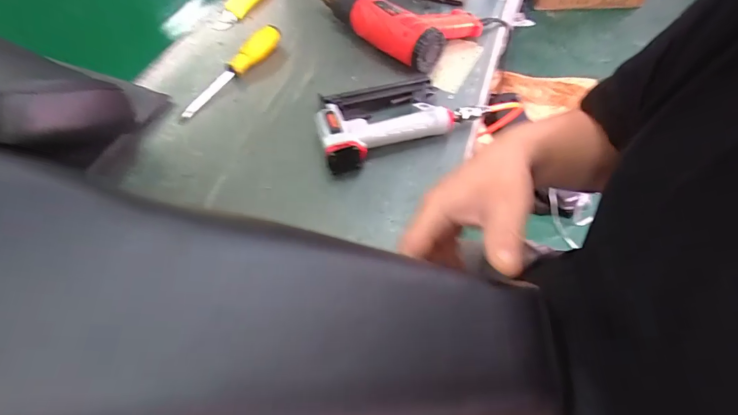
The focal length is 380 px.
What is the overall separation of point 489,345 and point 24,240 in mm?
226

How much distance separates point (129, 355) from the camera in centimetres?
17.2

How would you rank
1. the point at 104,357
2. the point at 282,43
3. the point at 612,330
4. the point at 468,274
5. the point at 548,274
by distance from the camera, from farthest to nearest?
the point at 282,43 → the point at 548,274 → the point at 612,330 → the point at 468,274 → the point at 104,357

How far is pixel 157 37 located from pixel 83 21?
8.41 inches

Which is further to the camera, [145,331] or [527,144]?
[527,144]

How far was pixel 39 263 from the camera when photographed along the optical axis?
178 millimetres

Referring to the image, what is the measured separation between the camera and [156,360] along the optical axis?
17.3 cm

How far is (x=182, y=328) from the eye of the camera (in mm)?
180

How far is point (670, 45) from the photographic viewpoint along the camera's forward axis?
0.281 m

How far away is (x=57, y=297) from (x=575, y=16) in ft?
7.961

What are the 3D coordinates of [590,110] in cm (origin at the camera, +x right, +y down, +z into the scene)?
(22.8, -10.0, 36.8)

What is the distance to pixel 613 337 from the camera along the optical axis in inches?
10.11

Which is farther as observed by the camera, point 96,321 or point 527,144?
point 527,144

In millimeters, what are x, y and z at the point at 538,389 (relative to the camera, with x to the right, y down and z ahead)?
(91, 97, 199)

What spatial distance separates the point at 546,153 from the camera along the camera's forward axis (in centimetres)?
31.6

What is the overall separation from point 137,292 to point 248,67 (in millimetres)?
527

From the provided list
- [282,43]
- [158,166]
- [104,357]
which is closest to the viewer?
[104,357]

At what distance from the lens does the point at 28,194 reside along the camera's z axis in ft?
0.629

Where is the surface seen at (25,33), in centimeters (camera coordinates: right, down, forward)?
(-89.4, -45.9, 106.2)

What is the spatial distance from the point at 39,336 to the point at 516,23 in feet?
7.544

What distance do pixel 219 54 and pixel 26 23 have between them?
0.771m

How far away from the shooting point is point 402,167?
532mm

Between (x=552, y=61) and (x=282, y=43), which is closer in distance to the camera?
(x=282, y=43)
